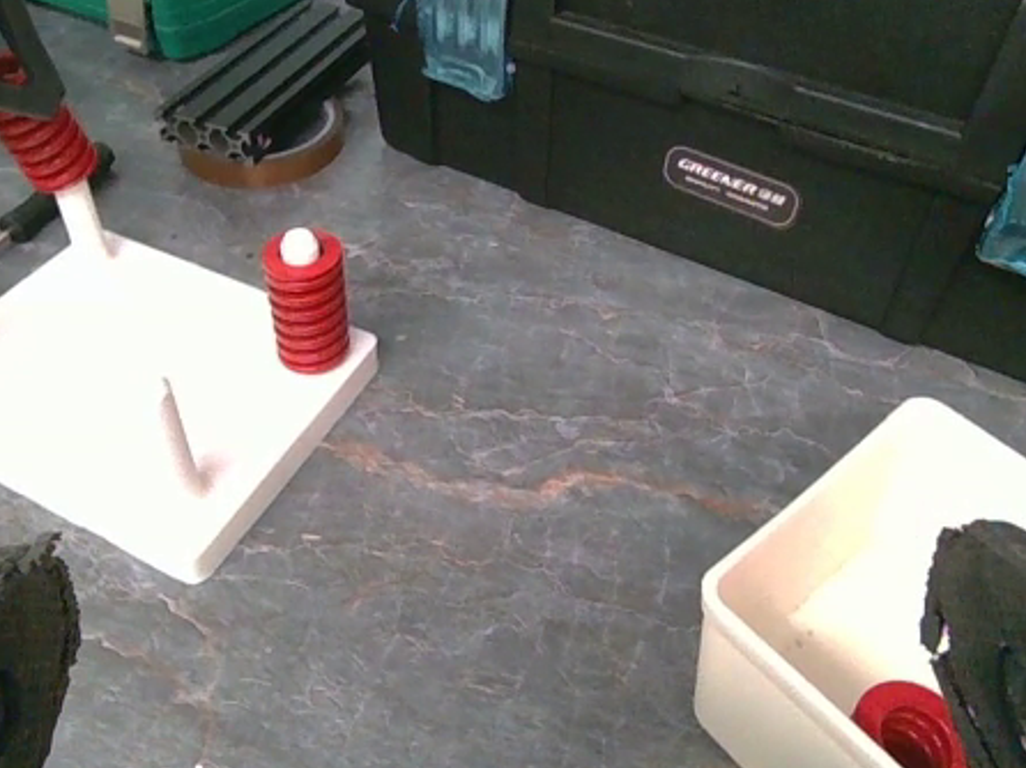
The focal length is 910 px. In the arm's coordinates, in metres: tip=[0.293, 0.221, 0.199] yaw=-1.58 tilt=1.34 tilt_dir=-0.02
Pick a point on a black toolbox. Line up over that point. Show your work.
Black toolbox: at (859, 47)
Where the gripper would land: below the picture
Gap right in the picture: about 0.142 m
Gap up in the picture: about 0.259 m
Picture right, in the arm's axes = (cos(yaw), sin(yaw)) = (cos(-1.58), sin(-1.58)) = (-0.009, -1.000)
Picture up, in the arm's axes = (-sin(yaw), cos(yaw)) = (1.000, -0.009)
Move = gap right * picture right + gap up * picture up = 0.142 * (-0.009, -1.000) + 0.259 * (1.000, -0.009) = (0.258, -0.144) m
Target = tip + move = (0.293, 0.221) + (0.258, -0.144) = (0.551, 0.077) m
Distance to move = sqrt(0.258^2 + (-0.144)^2) = 0.295 m
Lined up already (within 0.02 m)? 0.295 >= 0.02, so no
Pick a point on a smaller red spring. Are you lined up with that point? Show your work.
Smaller red spring: at (307, 295)
Where the gripper would land: below the picture
Gap right in the picture: about -0.057 m
Gap up in the picture: about 0.202 m
Picture right, in the arm's axes = (cos(yaw), sin(yaw)) = (cos(-1.58), sin(-1.58)) = (-0.009, -1.000)
Picture up, in the arm's axes = (-sin(yaw), cos(yaw)) = (1.000, -0.009)
Move = gap right * picture right + gap up * picture up = -0.057 * (-0.009, -1.000) + 0.202 * (1.000, -0.009) = (0.203, 0.055) m
Target = tip + move = (0.293, 0.221) + (0.203, 0.055) = (0.496, 0.276) m
Distance to move = sqrt(0.203^2 + 0.055^2) = 0.210 m
Lined up (within 0.02 m)? 0.210 >= 0.02, so no
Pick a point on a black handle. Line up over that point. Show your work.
Black handle: at (37, 210)
Where the gripper would land: below the picture
Gap right in the picture: about -0.209 m
Gap up in the picture: about 0.314 m
Picture right, in the arm's axes = (cos(yaw), sin(yaw)) = (cos(-1.58), sin(-1.58)) = (-0.009, -1.000)
Picture up, in the arm's axes = (-sin(yaw), cos(yaw)) = (1.000, -0.009)
Move = gap right * picture right + gap up * picture up = -0.209 * (-0.009, -1.000) + 0.314 * (1.000, -0.009) = (0.316, 0.206) m
Target = tip + move = (0.293, 0.221) + (0.316, 0.206) = (0.609, 0.427) m
Distance to move = sqrt(0.316^2 + 0.206^2) = 0.377 m
Lined up already (within 0.02 m)? 0.377 >= 0.02, so no
